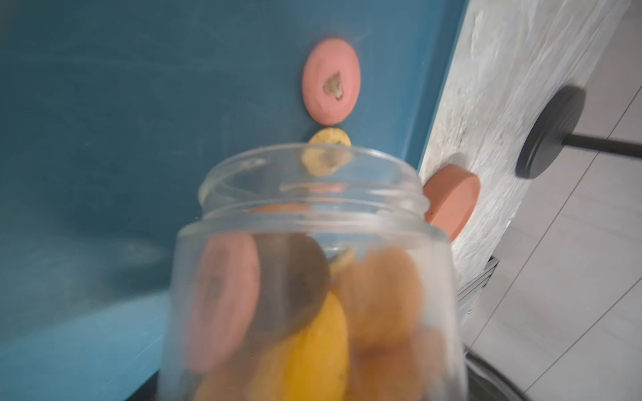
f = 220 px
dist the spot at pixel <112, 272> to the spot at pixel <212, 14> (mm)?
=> Looks like 90mm.
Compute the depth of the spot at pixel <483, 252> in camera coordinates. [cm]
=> Approximately 43.3cm.
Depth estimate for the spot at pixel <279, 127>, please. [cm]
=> Looks like 9.4cm.
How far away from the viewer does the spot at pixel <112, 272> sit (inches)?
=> 3.3in.
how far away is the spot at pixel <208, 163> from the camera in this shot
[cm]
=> 8.5cm or so.
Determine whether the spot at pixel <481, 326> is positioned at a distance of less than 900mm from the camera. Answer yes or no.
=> yes
